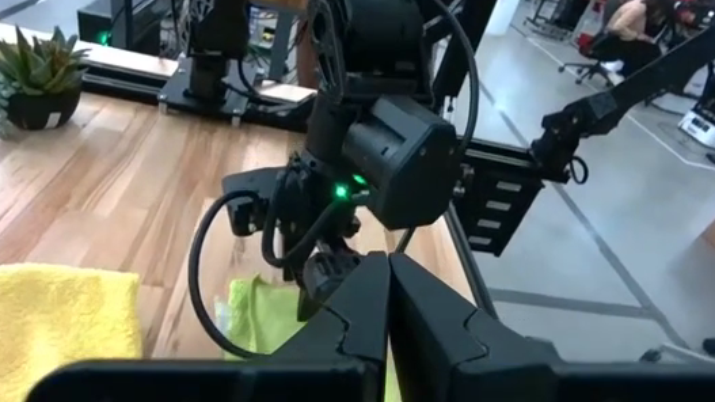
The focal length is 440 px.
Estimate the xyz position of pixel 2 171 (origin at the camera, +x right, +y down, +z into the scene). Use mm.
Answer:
(-389, -32, 473)

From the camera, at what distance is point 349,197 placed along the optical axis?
32.0 cm

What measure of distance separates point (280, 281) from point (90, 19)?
1.963m

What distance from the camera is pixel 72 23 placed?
9.616ft

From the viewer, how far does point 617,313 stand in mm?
2003

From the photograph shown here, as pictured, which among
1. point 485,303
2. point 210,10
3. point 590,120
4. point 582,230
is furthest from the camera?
point 582,230

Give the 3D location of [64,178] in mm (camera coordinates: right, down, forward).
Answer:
(-332, -25, 491)

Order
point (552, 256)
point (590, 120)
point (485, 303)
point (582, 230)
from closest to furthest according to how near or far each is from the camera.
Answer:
point (485, 303) → point (590, 120) → point (552, 256) → point (582, 230)

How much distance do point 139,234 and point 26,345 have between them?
19.4 centimetres

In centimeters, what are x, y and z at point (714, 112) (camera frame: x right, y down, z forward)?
(333.1, -83.0, 407.9)

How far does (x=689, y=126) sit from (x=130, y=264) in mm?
5250

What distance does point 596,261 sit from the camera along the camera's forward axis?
230.5cm

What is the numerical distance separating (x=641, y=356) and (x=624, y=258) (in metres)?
0.736

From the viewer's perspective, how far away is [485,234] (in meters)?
0.855

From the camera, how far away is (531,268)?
2.116m

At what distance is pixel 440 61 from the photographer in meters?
0.691

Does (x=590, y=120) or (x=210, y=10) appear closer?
(x=210, y=10)

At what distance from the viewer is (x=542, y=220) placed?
249.5 cm

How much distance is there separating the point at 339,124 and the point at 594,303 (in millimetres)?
2104

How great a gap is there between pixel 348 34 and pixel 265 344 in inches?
10.66

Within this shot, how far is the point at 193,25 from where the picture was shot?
2.038ft

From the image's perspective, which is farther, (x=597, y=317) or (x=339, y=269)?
(x=597, y=317)

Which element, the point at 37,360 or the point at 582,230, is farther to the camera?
the point at 582,230
